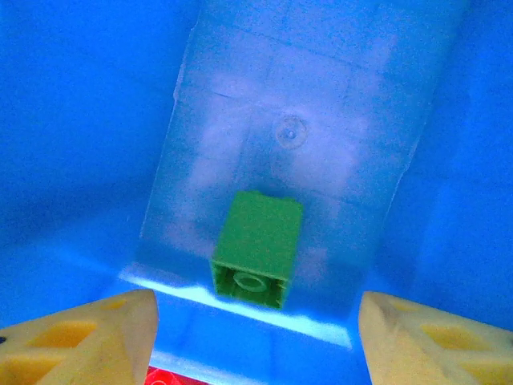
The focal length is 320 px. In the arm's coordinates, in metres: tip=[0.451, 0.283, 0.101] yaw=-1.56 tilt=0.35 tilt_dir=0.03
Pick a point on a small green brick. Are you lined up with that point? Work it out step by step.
Small green brick: pixel (259, 249)
Going straight down, the gripper lands at: (259, 268)
Offset right in the image ≈ 0.000 m
Offset up in the image ≈ 0.006 m
Image right, in the arm's axes = (cos(yaw), sin(yaw)) = (cos(-1.56), sin(-1.56)) = (0.011, -1.000)
Image up, in the arm's axes = (-sin(yaw), cos(yaw)) = (1.000, 0.011)
Move = offset right × image right + offset up × image up = 0.000 × (0.011, -1.000) + 0.006 × (1.000, 0.011) = (0.006, 0.000) m
Target = tip + move = (0.451, 0.283) + (0.006, 0.000) = (0.457, 0.283) m
Distance to move = √(0.006² + 0.000²) = 0.006 m
Lined up (within 0.02 m)? 0.006 < 0.02, so yes
